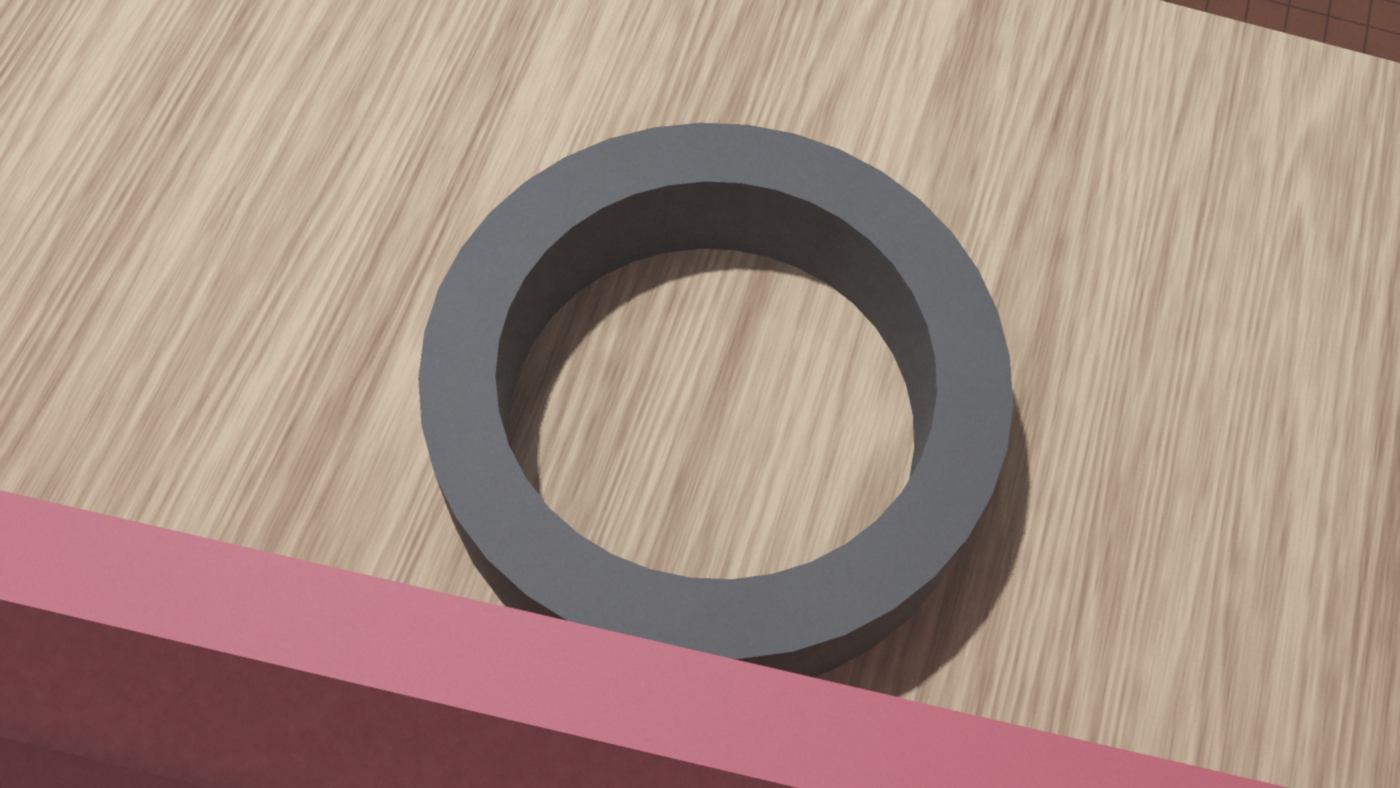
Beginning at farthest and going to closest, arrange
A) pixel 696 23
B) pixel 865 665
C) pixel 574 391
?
1. pixel 696 23
2. pixel 574 391
3. pixel 865 665

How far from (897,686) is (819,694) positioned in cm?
12.7

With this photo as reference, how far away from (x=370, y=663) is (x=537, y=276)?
0.140 m

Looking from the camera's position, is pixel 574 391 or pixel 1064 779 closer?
pixel 1064 779

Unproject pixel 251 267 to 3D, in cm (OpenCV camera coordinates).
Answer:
(-8.8, -2.5, 27.8)

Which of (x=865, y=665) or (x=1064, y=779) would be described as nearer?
(x=1064, y=779)

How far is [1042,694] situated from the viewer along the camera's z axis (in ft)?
0.809

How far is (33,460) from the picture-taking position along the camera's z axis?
25.9 cm

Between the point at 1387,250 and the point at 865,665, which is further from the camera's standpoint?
the point at 1387,250

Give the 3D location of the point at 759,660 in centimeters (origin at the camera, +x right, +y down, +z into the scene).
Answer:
(0.9, 4.2, 22.6)

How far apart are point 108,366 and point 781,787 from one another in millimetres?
192

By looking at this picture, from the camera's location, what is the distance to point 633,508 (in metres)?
0.259

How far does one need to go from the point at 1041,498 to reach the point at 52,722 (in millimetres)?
168

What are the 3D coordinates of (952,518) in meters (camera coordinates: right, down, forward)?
(0.042, 0.021, 0.234)

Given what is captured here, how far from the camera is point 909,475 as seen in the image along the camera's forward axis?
0.864 ft

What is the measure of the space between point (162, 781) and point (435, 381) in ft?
0.259

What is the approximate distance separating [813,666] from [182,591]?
133mm

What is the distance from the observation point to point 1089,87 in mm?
302

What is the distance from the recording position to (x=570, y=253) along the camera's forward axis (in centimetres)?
26.3

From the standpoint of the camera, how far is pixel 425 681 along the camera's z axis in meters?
0.123

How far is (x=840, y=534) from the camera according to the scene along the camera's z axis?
0.846ft

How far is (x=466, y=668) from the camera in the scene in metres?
0.124

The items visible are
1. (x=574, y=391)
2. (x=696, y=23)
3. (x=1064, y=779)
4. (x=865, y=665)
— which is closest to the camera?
(x=1064, y=779)
